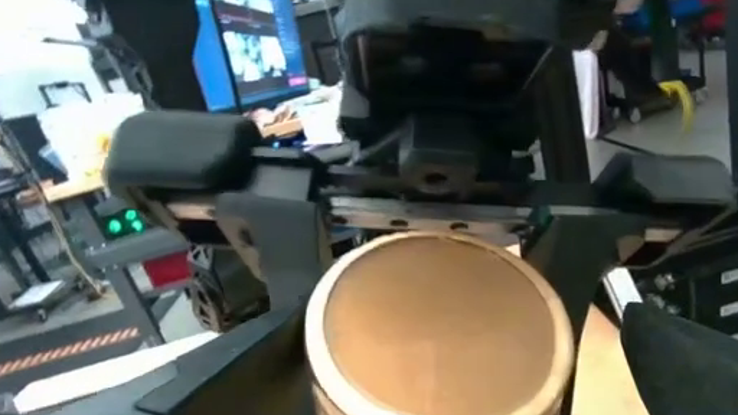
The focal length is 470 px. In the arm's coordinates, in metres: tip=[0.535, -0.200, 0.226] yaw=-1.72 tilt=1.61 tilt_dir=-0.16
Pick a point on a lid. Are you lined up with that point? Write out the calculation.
Lid: pixel (440, 335)
Where the gripper would land, going straight down: (466, 329)
Gap right in the picture ≈ -0.005 m
Gap up in the picture ≈ -0.005 m
Picture right, in the arm's axes = (cos(yaw), sin(yaw)) = (cos(-1.72), sin(-1.72)) = (-0.149, -0.989)
Picture up, in the arm's axes = (-sin(yaw), cos(yaw)) = (0.989, -0.149)
Move = gap right × picture right + gap up × picture up = -0.005 × (-0.149, -0.989) + (-0.005) × (0.989, -0.149) = (-0.004, 0.006) m
Target = tip + move = (0.535, -0.200) + (-0.004, 0.006) = (0.531, -0.194) m
Length of the move = √((-0.004)² + 0.006²) = 0.007 m
Lined up (within 0.02 m)? 0.007 < 0.02, so yes
